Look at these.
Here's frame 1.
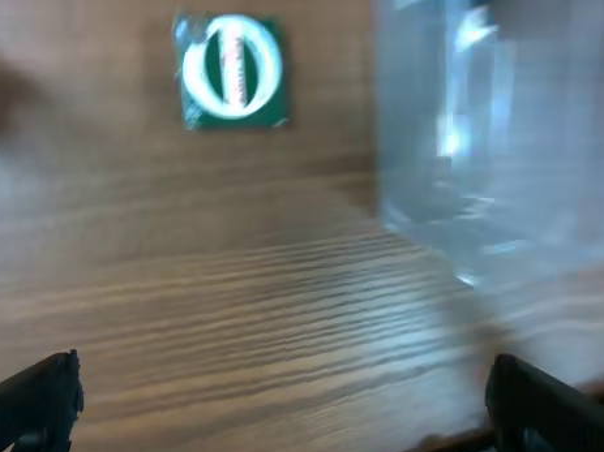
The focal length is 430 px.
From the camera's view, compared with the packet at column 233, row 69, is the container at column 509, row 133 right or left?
Right
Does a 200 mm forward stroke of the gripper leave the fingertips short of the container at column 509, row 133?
Yes
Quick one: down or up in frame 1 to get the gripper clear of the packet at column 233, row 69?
Down
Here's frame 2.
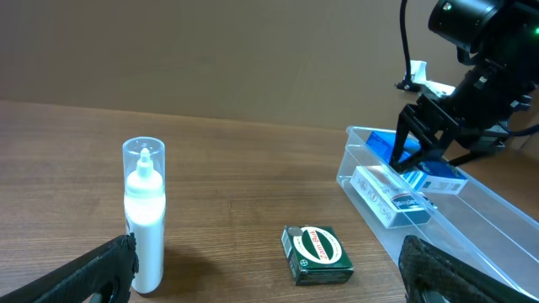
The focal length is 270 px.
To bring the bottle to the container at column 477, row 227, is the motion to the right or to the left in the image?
Right
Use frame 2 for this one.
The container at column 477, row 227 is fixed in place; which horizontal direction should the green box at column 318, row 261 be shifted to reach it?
Right
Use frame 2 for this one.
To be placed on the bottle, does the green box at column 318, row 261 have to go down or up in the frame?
Up
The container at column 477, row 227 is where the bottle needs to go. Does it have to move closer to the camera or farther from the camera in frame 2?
Farther
